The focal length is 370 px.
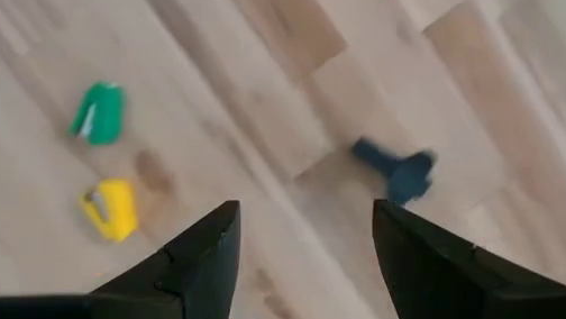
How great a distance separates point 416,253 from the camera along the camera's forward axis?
0.08 m

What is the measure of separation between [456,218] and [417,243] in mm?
195

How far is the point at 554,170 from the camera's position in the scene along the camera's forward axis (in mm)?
248

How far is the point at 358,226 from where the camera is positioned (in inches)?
9.91

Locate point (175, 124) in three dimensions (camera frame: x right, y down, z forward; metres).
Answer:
(-0.071, -0.023, 0.239)

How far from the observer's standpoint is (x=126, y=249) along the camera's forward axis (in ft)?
0.83

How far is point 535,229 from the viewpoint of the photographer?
0.25m

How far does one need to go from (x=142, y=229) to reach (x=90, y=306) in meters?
0.23

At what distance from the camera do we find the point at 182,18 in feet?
0.75

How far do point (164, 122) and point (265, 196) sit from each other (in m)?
0.08

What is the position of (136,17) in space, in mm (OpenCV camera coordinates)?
(-94, -91, 228)

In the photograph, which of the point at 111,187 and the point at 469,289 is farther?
the point at 111,187

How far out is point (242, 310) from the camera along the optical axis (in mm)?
260

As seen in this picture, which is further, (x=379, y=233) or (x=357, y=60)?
(x=357, y=60)

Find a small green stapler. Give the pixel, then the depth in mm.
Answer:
[98,115], 222 mm

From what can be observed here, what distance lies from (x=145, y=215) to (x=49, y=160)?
0.07 metres

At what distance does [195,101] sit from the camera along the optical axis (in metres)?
0.24

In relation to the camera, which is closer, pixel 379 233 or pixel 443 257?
pixel 443 257

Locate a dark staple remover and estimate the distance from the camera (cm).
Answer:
(398, 169), 20.9 cm

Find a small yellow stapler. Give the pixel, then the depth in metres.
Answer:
(112, 210), 0.231 metres
